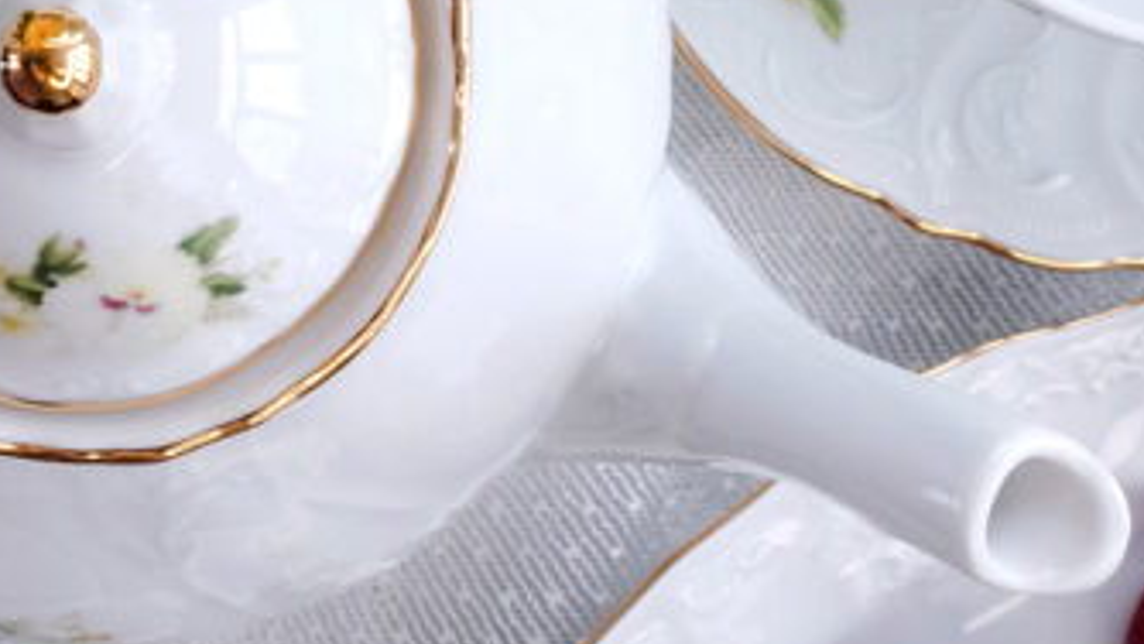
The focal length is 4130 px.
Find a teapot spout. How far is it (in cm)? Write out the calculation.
Position in the image: (844, 416)
Opposite edges: (625, 306), (1118, 560)
Span in pixels = √((1118 − 625)² + (560 − 306)²) = 555 px
True span ≈ 6.1 cm
Distance = focal length × true span ÷ span in pixels = 4130 × 6.1 ÷ 555 = 45.4 cm
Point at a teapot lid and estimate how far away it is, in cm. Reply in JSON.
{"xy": [80, 63], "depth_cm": 41.3}
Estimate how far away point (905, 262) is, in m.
0.621
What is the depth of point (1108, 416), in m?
0.602
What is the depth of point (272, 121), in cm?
43.1
